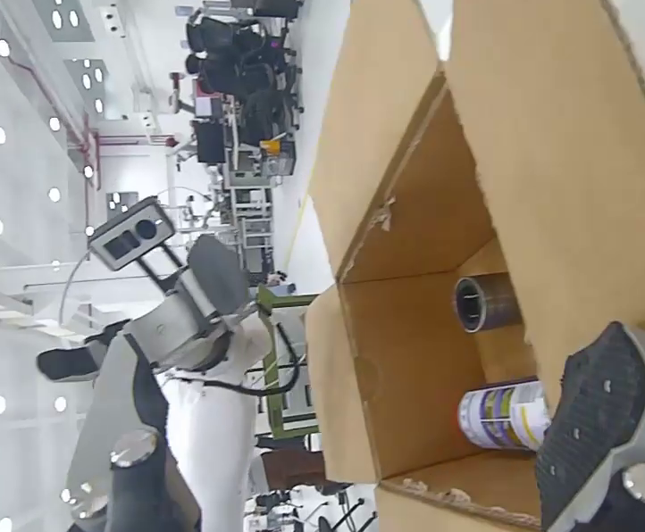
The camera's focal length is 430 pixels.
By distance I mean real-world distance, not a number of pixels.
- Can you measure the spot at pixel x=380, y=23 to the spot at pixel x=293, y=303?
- I'd say 1761 mm.
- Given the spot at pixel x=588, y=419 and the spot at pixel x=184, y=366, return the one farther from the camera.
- That would be the spot at pixel x=184, y=366.
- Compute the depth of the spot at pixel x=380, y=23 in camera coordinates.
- The spot at pixel x=380, y=23 sits about 280 mm away.
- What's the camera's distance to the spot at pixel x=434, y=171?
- Close to 296 mm.
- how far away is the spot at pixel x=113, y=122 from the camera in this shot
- I'd estimate 6367 mm.
